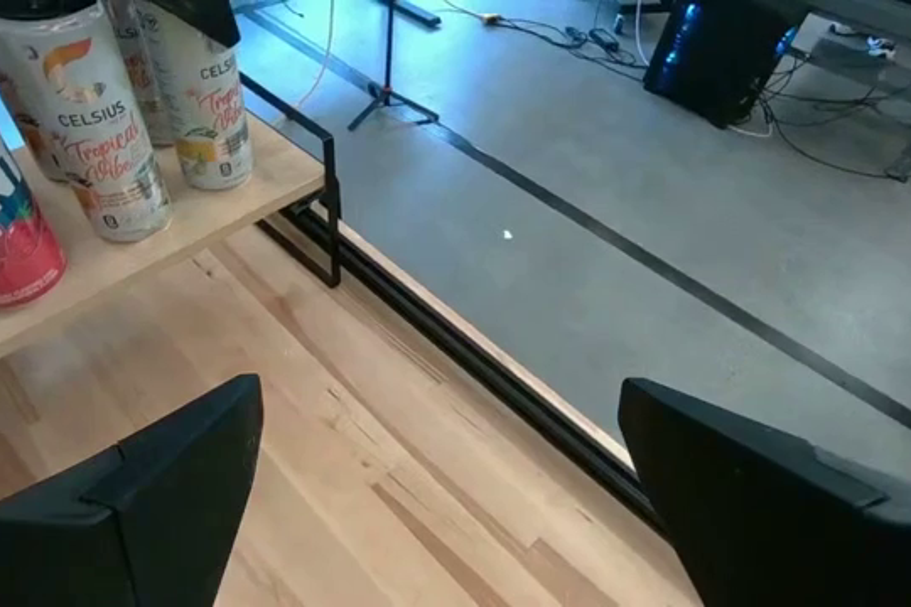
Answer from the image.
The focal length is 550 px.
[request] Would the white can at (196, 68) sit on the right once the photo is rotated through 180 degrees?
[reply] yes
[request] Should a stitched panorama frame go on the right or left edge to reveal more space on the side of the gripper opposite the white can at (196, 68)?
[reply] right
